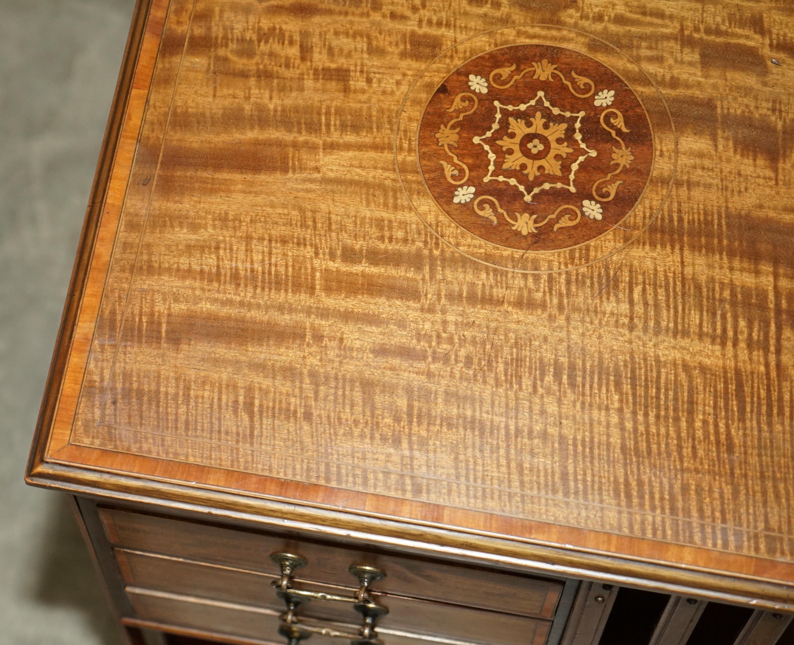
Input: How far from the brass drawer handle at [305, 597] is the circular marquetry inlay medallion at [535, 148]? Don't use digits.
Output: Twenty-nine centimetres
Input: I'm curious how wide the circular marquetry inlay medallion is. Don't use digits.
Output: Thirteen centimetres
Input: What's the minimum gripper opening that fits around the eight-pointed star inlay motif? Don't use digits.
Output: Six centimetres
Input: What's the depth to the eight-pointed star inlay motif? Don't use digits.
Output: Seventy-seven centimetres
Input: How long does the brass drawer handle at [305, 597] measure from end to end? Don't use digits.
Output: Six centimetres
